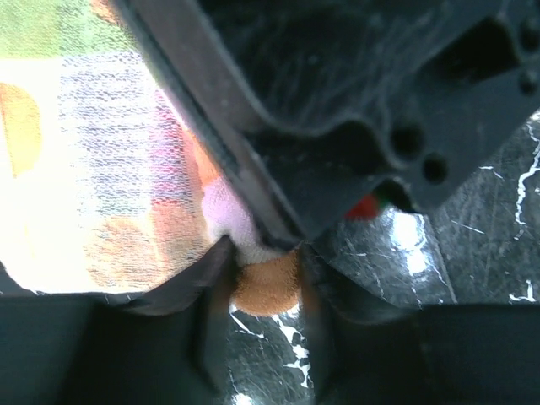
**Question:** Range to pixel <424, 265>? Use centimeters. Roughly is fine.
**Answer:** 15 centimeters

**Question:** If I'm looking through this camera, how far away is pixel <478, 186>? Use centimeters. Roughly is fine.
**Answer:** 14 centimeters

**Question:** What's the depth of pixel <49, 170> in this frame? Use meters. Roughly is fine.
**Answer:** 0.15 meters

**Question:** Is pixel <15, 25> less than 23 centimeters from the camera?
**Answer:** Yes

